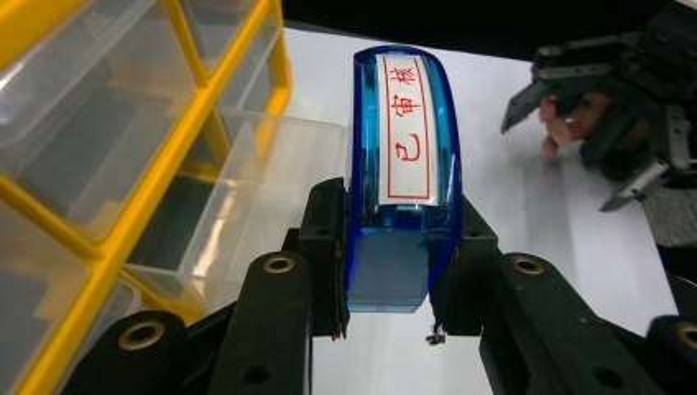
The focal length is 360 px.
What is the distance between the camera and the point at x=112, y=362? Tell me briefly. Measured from the camera, the point at x=112, y=362 is 5.1 centimetres away.
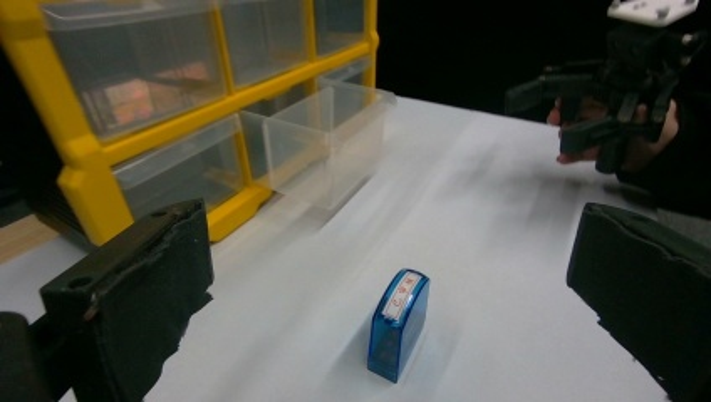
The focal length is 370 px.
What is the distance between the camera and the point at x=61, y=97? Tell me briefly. Measured from the camera, the point at x=61, y=97 is 20.3 centimetres away.
